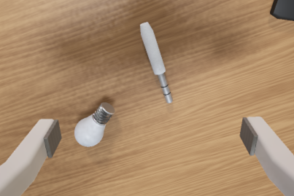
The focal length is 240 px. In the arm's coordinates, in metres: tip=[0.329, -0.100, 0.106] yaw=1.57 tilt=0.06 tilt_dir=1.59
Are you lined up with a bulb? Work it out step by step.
Bulb: at (93, 125)
Where the gripper would land: (143, 69)
Error right in the image: about -0.042 m
Error up in the image: about -0.039 m
Image right, in the arm's axes = (cos(yaw), sin(yaw)) = (cos(1.57), sin(1.57)) = (0.001, 1.000)
Image up, in the arm's axes = (-sin(yaw), cos(yaw)) = (-1.000, 0.001)
Move = error right * image right + error up * image up = -0.042 * (0.001, 1.000) + (-0.039) * (-1.000, 0.001) = (0.039, -0.042) m
Target = tip + move = (0.329, -0.100) + (0.039, -0.042) = (0.368, -0.142) m
Length of the move = sqrt(0.039^2 + (-0.042)^2) = 0.057 m
Lined up (within 0.02 m)? 0.057 >= 0.02, so no
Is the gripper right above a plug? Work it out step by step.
Plug: at (155, 59)
Where the gripper would land: (143, 69)
Error right in the image: about 0.009 m
Error up in the image: about 0.013 m
Image right, in the arm's axes = (cos(yaw), sin(yaw)) = (cos(1.57), sin(1.57)) = (0.001, 1.000)
Image up, in the arm's axes = (-sin(yaw), cos(yaw)) = (-1.000, 0.001)
Move = error right * image right + error up * image up = 0.009 * (0.001, 1.000) + 0.013 * (-1.000, 0.001) = (-0.013, 0.009) m
Target = tip + move = (0.329, -0.100) + (-0.013, 0.009) = (0.316, -0.091) m
Length of the move = sqrt((-0.013)^2 + 0.009^2) = 0.016 m
Lined up (within 0.02 m)? 0.016 < 0.02, so yes
